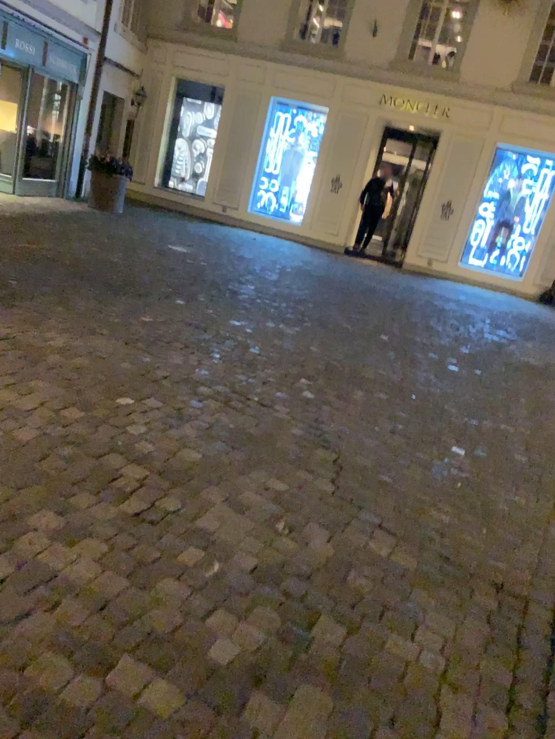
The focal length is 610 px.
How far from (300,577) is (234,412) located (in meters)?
1.35

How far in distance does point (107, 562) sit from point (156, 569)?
15 centimetres

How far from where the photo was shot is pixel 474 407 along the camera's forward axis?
183 inches

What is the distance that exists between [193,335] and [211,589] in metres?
2.78

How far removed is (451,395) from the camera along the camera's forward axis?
4660mm

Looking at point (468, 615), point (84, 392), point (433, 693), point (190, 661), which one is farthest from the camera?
point (84, 392)

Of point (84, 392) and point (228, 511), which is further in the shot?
point (84, 392)

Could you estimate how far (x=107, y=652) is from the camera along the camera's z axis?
1.58 metres

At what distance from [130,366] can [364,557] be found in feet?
6.30

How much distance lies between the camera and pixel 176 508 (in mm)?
2295

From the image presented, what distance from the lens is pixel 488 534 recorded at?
2670mm

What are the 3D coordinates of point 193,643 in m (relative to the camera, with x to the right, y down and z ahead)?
(-0.23, 0.77, 1.68)

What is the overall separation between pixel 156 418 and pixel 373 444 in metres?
1.21

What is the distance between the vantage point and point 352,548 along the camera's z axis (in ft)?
7.53

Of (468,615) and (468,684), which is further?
(468,615)

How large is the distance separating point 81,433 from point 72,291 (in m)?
2.59

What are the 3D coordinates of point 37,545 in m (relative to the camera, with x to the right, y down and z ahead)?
(-0.75, 0.58, 1.92)

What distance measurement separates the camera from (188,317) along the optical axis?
194 inches

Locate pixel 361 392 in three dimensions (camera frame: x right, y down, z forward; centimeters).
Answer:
(58, 21, 417)

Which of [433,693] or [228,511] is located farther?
[228,511]

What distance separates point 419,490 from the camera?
2947 millimetres

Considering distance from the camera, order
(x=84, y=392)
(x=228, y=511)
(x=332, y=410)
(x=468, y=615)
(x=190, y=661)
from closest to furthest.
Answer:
(x=190, y=661) < (x=468, y=615) < (x=228, y=511) < (x=84, y=392) < (x=332, y=410)

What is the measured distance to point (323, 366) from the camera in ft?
14.8
